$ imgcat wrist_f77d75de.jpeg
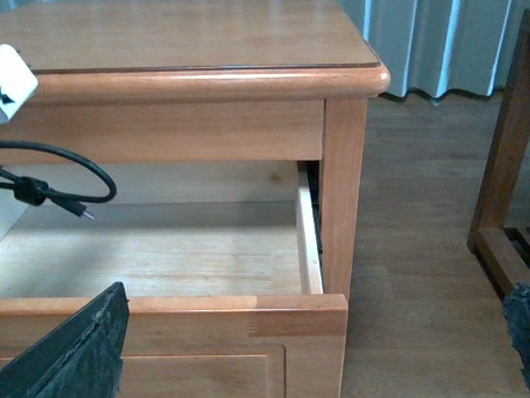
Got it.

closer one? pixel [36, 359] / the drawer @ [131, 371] pixel [36, 359]
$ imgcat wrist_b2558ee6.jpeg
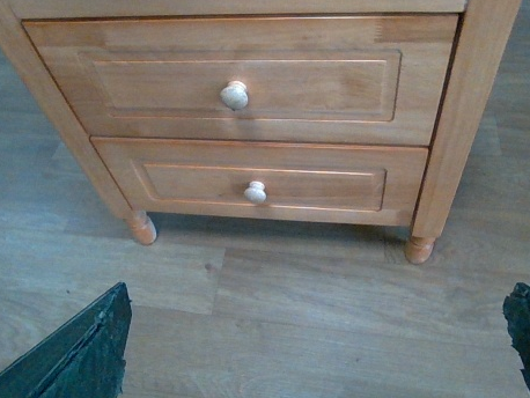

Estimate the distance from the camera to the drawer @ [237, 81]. 0.419 m
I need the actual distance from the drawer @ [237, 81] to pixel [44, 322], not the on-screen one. 0.490 m
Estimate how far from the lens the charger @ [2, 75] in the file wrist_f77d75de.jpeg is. 0.309 m
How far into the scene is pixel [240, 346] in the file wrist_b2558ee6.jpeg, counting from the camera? 0.620 m
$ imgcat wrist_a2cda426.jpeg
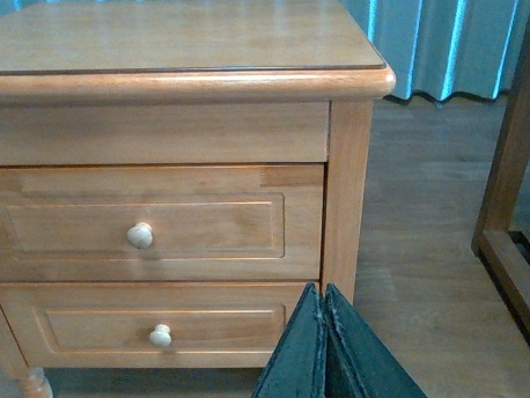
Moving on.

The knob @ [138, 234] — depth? 0.457 m
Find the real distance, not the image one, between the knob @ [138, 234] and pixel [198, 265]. 0.078 m
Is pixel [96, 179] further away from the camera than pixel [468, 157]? no
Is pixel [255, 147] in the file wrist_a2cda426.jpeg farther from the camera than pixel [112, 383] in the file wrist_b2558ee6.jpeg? yes
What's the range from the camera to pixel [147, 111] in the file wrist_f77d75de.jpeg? 0.405 m
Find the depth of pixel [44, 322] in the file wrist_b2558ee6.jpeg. 0.679 m
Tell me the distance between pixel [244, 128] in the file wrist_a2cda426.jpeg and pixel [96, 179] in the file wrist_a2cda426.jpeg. 0.155 m
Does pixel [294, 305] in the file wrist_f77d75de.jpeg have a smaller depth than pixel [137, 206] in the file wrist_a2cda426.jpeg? yes
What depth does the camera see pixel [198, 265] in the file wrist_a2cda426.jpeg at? 0.500 m
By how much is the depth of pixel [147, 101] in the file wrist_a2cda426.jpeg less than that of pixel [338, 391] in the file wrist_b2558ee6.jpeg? 0.174 m
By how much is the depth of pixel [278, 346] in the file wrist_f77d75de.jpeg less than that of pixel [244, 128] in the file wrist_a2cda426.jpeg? 0.116 m
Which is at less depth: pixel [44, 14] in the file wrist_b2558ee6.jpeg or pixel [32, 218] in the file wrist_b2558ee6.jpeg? pixel [44, 14] in the file wrist_b2558ee6.jpeg
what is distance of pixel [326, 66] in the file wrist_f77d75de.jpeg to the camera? 0.383 m
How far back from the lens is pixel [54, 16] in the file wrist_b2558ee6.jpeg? 0.392 m
